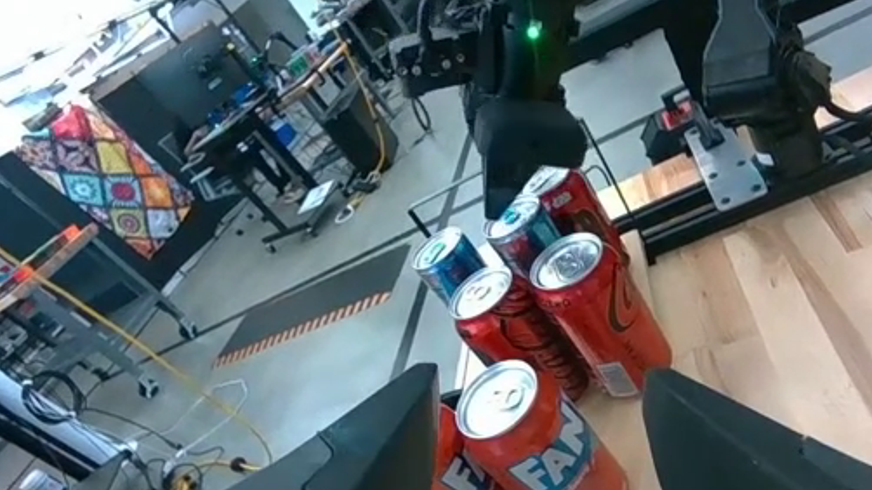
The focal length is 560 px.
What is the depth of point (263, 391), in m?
2.87
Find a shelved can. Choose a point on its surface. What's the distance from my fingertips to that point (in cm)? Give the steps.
Where the fingertips would meet: pixel (543, 388), depth ≈ 11.0 cm
Shelved can: pixel (445, 259), depth ≈ 46.6 cm
Forward = object depth - fingertip depth = 46.6 - 11.0 = 35.6 cm
Right of the fingertips ≈ -4.8 cm
Down from the fingertips ≈ -4.4 cm
Distance = √(forward² + right² + down²) = √(35.6² + (-4.8)² + (-4.4)²) = 36.2 cm
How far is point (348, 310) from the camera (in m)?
3.04
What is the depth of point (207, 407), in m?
3.09
